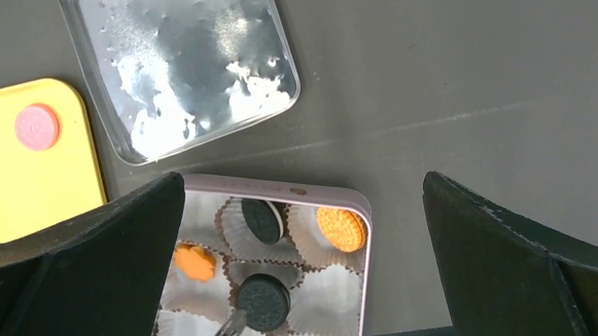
- In 3D, how far are the fingertips from the tin located at (293, 189)?
- 19.2 cm
- Does the end effector have to travel left to line up with the black cookie located at (264, 301)? Answer yes or no.
- Yes
- After a 4.6 cm push forward along its pointing axis, is the end effector still shy of the black cookie located at (264, 301)? Answer yes or no.
- No
